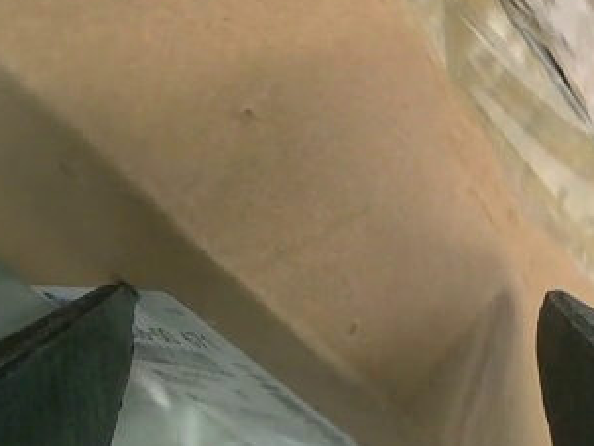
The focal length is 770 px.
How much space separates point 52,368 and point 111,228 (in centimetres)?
2.4

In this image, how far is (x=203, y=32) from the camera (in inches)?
4.41

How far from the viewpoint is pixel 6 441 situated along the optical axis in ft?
0.33

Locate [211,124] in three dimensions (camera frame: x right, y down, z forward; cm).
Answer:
(-1.2, -1.4, 11.3)

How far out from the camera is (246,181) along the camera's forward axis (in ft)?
0.38

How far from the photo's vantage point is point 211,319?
139 mm

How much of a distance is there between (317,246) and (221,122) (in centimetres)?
2.5

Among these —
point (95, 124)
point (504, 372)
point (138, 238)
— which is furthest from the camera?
point (504, 372)

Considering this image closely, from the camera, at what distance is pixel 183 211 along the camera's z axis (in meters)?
0.11

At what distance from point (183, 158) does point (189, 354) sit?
0.07 meters

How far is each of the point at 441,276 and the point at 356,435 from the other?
39 millimetres

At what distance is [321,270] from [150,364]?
0.10 metres

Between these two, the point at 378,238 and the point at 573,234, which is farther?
the point at 573,234

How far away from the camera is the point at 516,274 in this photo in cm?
15.2

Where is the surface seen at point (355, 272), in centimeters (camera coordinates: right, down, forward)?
(1.0, 0.8, 12.8)

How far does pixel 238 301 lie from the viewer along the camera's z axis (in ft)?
0.40

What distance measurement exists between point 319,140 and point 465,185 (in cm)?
3.5

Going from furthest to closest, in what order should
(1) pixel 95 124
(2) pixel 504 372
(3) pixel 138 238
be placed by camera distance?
(2) pixel 504 372, (3) pixel 138 238, (1) pixel 95 124

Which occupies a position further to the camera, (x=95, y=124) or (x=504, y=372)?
(x=504, y=372)

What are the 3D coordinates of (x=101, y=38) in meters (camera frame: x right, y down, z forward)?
(-0.026, -0.024, 0.103)

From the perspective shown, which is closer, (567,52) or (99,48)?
(99,48)

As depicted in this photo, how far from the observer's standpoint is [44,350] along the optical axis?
0.11 meters

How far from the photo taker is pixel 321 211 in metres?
0.12
